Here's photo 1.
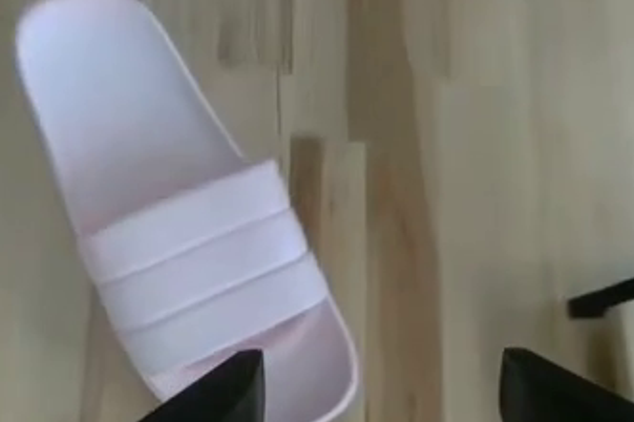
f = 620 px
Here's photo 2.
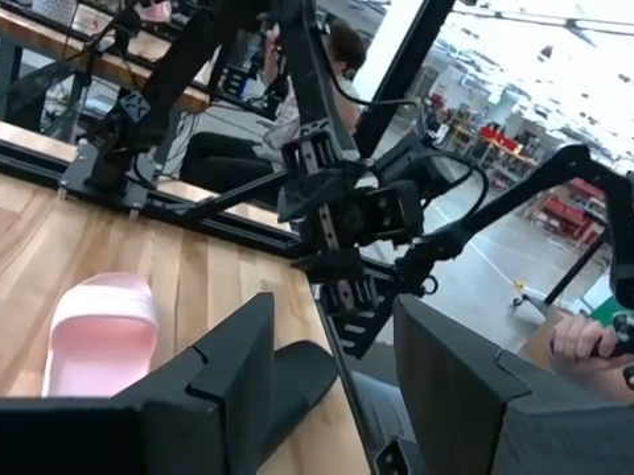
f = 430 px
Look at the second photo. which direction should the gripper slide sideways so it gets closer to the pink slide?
Left.

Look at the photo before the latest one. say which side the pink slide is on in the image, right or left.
Left.

